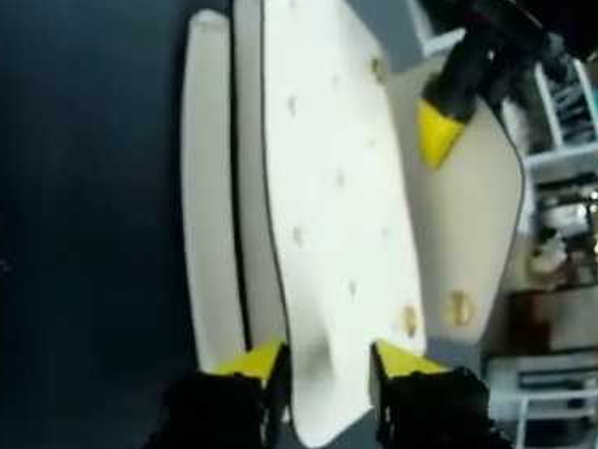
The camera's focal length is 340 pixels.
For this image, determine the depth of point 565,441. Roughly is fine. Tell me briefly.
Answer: The depth of point 565,441 is 83 inches.
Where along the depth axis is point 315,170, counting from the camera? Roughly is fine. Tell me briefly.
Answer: Point 315,170 appears at a camera distance of 5 inches.
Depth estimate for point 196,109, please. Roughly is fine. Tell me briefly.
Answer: Looking through the camera, point 196,109 is about 6 inches away.
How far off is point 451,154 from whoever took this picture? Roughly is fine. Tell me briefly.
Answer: The camera is separated from point 451,154 by 7 inches.
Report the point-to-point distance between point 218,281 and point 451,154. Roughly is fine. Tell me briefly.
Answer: The distance from point 218,281 to point 451,154 is 6 inches.
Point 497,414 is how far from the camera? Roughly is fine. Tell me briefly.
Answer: Relative to the camera, point 497,414 sits at a depth of 106 inches.
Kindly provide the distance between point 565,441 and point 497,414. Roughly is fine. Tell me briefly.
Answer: A string stretched from point 565,441 to point 497,414 would measure 35 inches.
